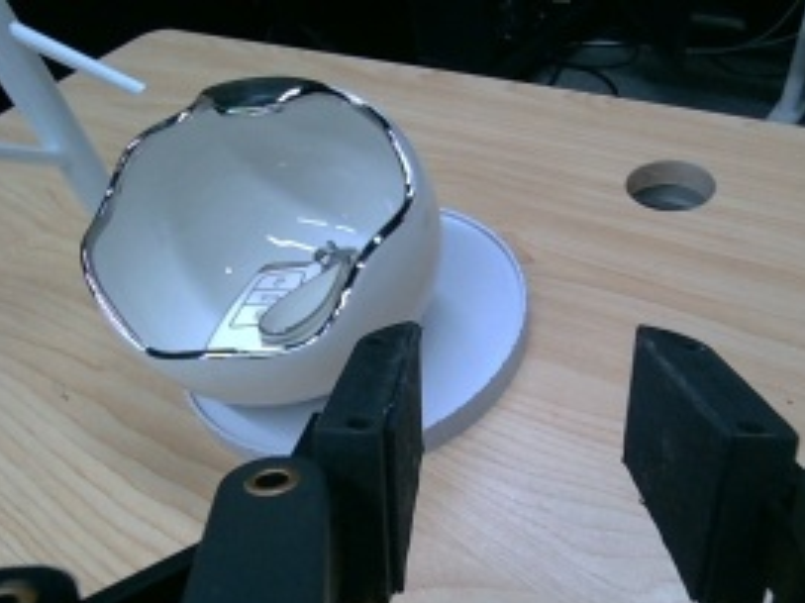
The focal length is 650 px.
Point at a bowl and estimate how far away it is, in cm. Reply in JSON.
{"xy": [262, 239], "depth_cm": 30.3}
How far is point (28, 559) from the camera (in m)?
0.259
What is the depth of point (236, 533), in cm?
6.2
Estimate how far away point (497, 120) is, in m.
0.441
